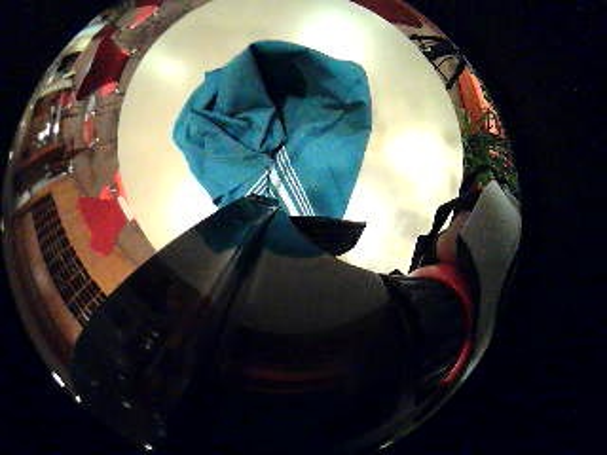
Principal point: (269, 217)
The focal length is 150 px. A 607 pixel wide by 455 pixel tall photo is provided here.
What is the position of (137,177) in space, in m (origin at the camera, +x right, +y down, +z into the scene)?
(-0.354, -0.108, 0.300)

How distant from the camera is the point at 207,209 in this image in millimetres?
305

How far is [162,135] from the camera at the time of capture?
24.3cm

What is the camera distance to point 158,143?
0.252 m

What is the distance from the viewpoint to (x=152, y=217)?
35.0 cm

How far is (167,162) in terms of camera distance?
0.884 feet

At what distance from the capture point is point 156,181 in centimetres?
29.6

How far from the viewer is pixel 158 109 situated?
0.705 feet

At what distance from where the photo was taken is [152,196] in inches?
12.50

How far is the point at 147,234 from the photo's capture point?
0.389 metres
